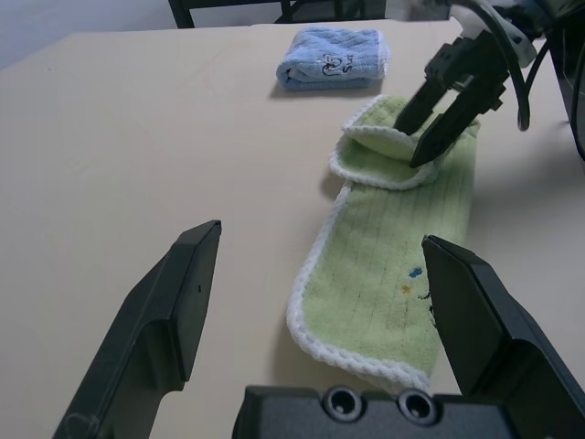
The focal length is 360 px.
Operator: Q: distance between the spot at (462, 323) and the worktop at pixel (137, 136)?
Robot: 0.47 m
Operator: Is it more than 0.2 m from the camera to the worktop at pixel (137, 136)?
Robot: Yep
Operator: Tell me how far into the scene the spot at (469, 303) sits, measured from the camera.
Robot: 0.10 m
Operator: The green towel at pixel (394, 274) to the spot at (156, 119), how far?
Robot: 0.39 m
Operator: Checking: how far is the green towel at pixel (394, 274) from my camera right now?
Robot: 0.27 m
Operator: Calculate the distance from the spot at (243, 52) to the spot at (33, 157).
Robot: 0.35 m
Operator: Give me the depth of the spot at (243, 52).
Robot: 0.59 m
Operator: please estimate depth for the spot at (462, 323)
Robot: 0.10 m
